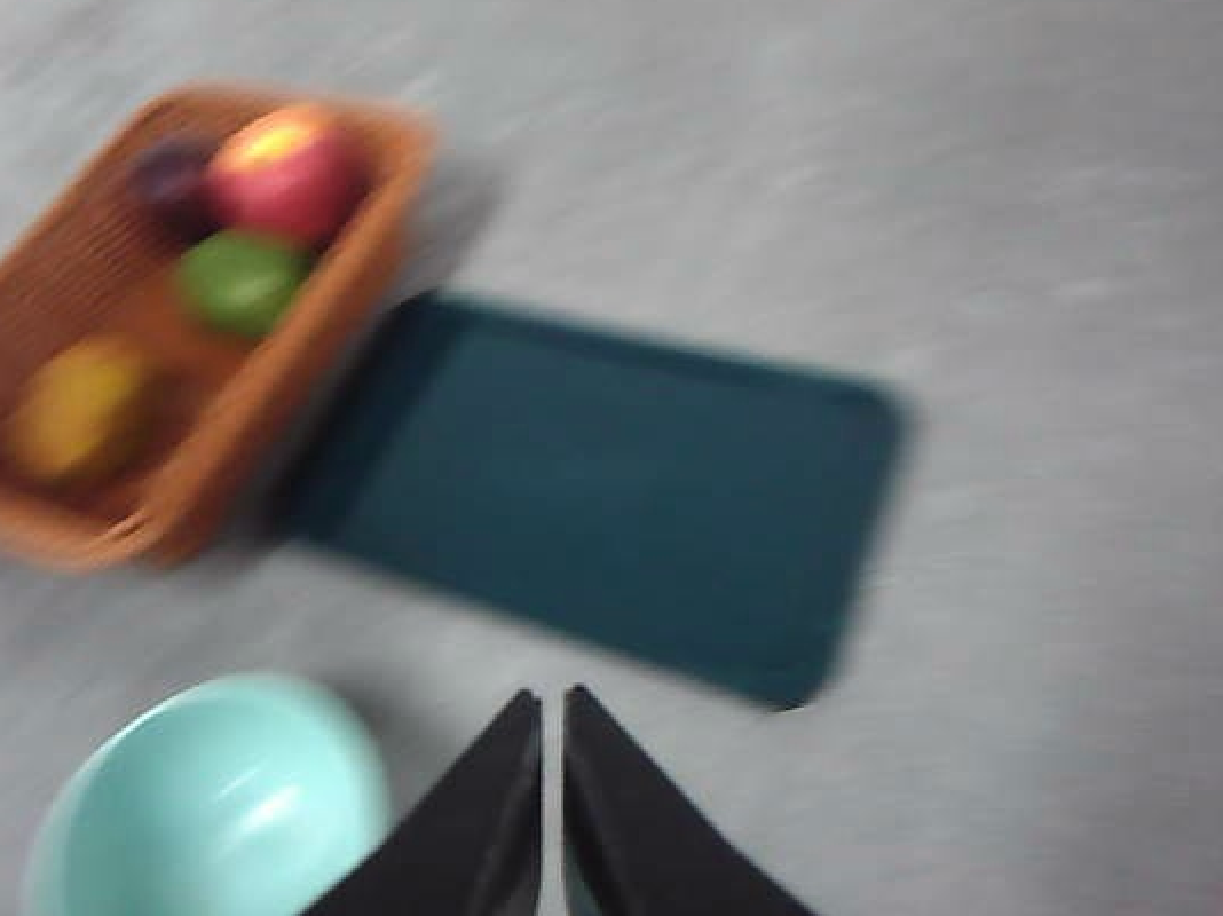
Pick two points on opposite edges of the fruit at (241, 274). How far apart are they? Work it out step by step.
Actual size ≈ 5.1 cm
Opposite edges: (225, 331), (254, 234)
Size in pixels = √((254 − 225)² + (331 − 234)²) = 101 px
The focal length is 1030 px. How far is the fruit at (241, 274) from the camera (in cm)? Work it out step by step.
Distance = focal length × actual size ÷ size in pixels = 1030 × 5.1 ÷ 101 = 52.0 cm
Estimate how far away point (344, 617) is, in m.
0.457
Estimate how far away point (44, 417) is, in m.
0.488
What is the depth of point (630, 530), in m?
0.450
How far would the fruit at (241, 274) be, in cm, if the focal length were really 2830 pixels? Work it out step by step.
Distance = focal length × actual size ÷ size in pixels = 2830 × 5.1 ÷ 101 = 142.9 cm
